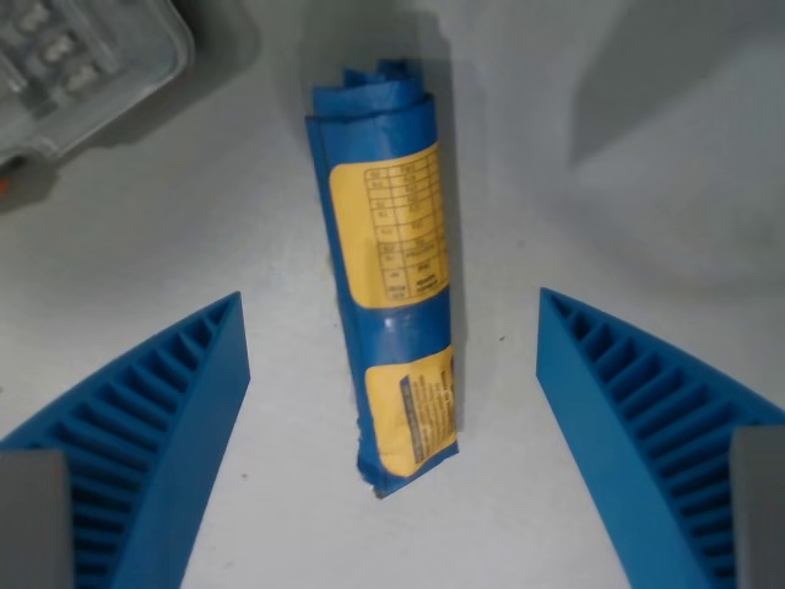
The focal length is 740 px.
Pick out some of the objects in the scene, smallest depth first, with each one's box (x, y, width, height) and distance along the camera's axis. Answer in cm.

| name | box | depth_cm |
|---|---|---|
| clear plastic container | [0, 0, 194, 166] | 21.7 |
| rolled blue wrapper | [307, 60, 151, 437] | 21.7 |

